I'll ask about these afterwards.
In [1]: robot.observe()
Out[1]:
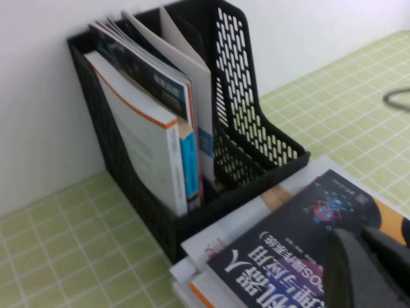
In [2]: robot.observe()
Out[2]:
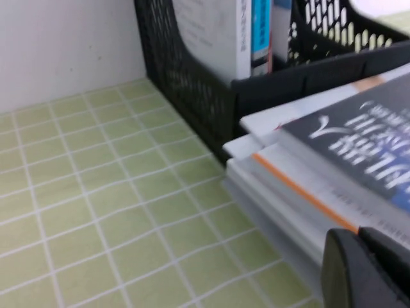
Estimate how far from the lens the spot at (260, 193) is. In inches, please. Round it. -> 12
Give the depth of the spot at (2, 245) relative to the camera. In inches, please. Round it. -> 14
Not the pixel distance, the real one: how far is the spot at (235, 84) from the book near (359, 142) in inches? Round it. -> 5
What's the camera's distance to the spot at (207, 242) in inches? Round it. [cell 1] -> 21
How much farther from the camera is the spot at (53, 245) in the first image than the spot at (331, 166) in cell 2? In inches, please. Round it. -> 13
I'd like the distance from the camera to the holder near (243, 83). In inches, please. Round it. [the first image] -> 26
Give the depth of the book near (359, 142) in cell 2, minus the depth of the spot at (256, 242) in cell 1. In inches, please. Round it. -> -8
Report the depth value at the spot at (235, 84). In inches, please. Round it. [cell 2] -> 14
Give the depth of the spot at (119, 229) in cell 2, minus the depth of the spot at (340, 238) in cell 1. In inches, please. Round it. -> 10
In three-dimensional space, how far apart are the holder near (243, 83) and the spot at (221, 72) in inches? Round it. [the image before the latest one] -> 2
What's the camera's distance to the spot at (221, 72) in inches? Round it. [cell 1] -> 27
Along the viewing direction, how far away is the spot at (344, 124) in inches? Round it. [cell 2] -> 13
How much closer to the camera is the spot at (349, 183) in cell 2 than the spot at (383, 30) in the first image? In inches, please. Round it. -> 31
